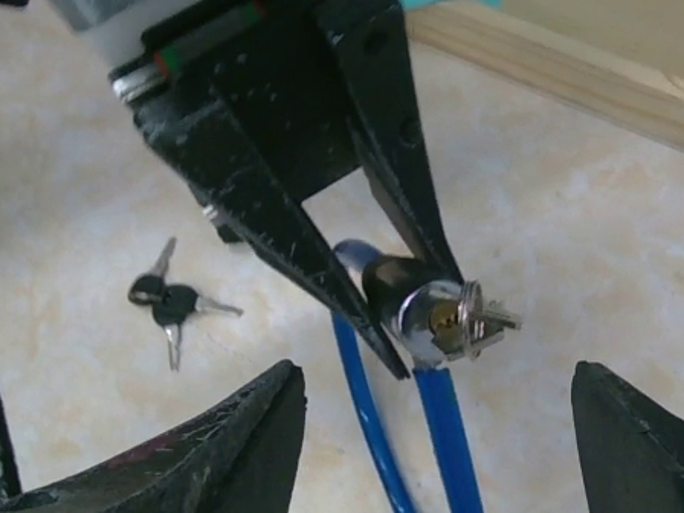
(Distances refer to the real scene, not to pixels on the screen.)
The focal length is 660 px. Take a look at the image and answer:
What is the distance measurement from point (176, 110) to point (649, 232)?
359 millimetres

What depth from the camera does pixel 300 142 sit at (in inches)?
8.71

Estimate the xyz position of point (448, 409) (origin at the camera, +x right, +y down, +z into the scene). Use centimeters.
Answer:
(3.6, 5.2, 21.8)

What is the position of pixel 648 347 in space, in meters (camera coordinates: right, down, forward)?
(0.196, 0.058, 0.395)

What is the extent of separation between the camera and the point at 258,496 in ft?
0.367

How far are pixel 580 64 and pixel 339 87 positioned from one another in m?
0.310

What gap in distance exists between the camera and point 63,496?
8.1 cm

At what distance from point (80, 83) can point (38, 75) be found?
0.037 m

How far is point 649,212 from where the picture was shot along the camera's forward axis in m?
0.432

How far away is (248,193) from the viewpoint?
0.191 metres

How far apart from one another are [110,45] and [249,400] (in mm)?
102

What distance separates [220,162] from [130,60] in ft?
0.109

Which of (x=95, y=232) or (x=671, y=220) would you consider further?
(x=95, y=232)

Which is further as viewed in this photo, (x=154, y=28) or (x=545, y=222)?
(x=545, y=222)

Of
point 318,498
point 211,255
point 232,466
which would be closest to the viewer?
point 232,466

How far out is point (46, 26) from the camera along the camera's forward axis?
2.009ft

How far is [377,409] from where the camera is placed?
0.416 m

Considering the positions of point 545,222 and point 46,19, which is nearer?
point 545,222

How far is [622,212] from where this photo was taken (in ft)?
1.432

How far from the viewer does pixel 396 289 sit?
0.203m

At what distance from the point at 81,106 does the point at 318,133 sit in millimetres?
404

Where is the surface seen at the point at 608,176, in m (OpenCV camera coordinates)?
(0.191, -0.058, 0.450)

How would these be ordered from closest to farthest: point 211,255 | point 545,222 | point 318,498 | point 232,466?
point 232,466
point 318,498
point 545,222
point 211,255
